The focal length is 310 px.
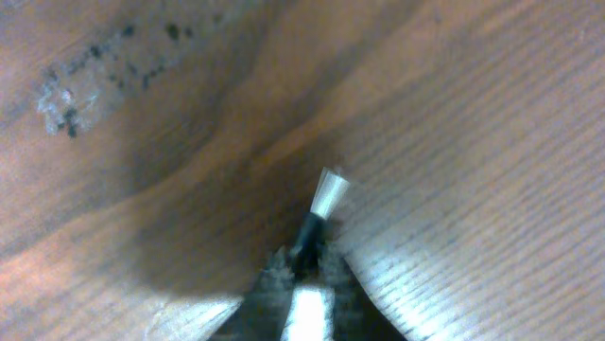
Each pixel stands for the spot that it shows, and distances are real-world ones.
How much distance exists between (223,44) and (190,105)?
0.77 inches

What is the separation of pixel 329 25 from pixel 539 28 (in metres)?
0.06

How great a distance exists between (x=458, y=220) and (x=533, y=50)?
57mm

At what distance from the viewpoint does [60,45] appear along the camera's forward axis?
83 mm

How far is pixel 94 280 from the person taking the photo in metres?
0.10

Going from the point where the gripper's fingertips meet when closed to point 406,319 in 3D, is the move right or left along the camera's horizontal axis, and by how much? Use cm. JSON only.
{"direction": "right", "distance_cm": 3.7}

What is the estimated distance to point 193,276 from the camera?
0.10 metres

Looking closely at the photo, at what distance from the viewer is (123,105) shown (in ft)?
0.29

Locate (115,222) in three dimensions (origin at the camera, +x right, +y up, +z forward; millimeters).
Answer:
(-56, -16, 93)

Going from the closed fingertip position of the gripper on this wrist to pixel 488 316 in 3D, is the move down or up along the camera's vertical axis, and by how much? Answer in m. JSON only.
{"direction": "down", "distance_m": 0.018}

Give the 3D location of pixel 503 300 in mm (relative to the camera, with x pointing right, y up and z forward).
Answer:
(72, -47, 107)

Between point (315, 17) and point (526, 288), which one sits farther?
point (526, 288)

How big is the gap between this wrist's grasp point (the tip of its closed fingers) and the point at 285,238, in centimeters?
1.4

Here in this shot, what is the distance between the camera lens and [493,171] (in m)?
0.10

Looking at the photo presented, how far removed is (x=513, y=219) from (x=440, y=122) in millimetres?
43

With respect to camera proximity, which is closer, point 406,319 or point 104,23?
point 104,23

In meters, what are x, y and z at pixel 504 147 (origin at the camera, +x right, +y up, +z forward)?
(0.066, 0.007, 0.098)

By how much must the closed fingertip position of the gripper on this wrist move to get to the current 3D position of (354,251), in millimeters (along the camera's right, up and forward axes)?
(18, 8, 6)

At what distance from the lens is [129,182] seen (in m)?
0.09

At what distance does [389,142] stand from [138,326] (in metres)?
0.10

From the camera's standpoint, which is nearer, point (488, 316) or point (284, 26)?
point (284, 26)

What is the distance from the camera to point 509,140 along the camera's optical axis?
9.7 cm

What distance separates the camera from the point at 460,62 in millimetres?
92

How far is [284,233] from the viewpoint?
9.7 cm

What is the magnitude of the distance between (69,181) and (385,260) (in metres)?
0.10
